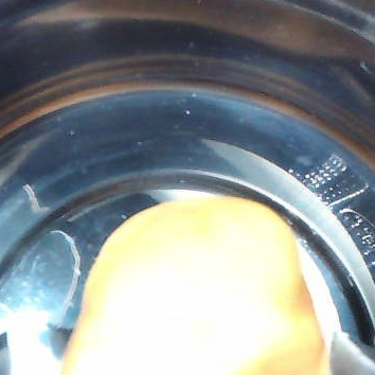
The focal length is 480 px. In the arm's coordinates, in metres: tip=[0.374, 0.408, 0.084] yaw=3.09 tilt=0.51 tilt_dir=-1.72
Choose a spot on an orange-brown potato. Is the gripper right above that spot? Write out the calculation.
Orange-brown potato: at (192, 349)
Where the gripper would land: (173, 342)
Offset right in the picture ~ 0.001 m
Offset up in the picture ~ 0.001 m
Picture right, in the arm's axes = (cos(yaw), sin(yaw)) = (cos(3.09), sin(3.09)) = (-0.999, 0.052)
Picture up, in the arm's axes = (-sin(yaw), cos(yaw)) = (-0.052, -0.999)
Move = offset right * picture right + offset up * picture up = 0.001 * (-0.999, 0.052) + 0.001 * (-0.052, -0.999) = (-0.001, -0.001) m
New position = tip + move = (0.374, 0.408) + (-0.001, -0.001) = (0.373, 0.407) m
Length of the move = sqrt((-0.001)**2 + (-0.001)**2) = 0.001 m
Lined up (within 0.02 m)? 0.001 < 0.02, so yes
